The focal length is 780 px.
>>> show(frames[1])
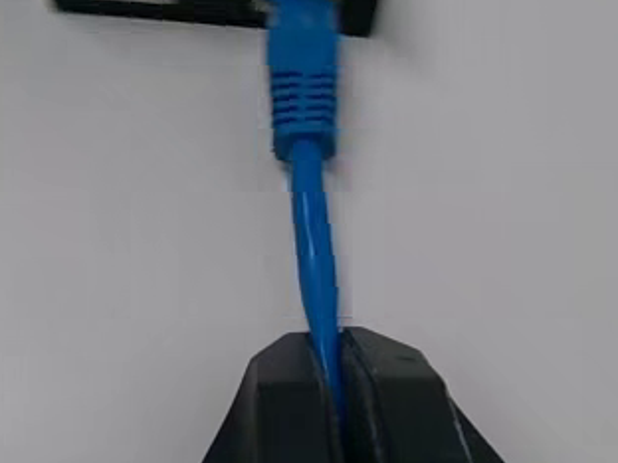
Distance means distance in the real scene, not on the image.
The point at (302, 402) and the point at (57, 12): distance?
93 millimetres.

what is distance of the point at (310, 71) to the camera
117 millimetres.

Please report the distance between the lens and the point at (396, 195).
126 millimetres.

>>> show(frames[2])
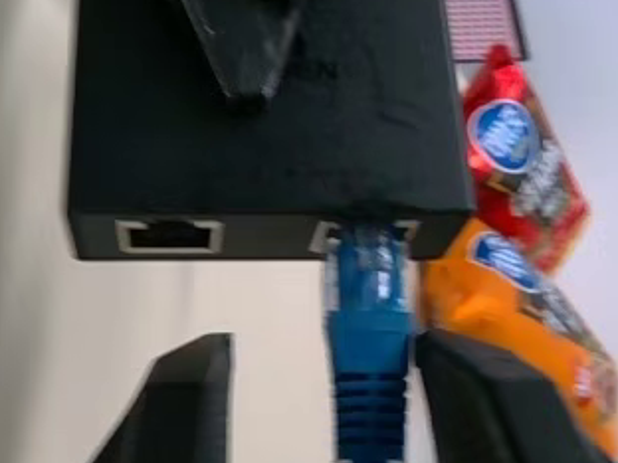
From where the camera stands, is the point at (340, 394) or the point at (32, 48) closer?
The point at (340, 394).

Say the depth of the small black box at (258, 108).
114 millimetres.

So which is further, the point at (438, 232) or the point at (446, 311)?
The point at (446, 311).

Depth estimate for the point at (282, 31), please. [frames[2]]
117 millimetres.

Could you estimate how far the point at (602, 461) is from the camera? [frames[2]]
70 millimetres.

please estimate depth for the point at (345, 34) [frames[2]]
121 millimetres.

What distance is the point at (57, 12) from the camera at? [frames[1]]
135 millimetres.

